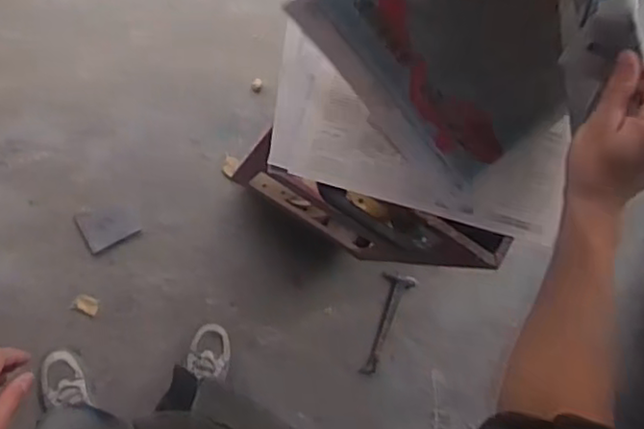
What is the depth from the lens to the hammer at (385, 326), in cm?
157.4
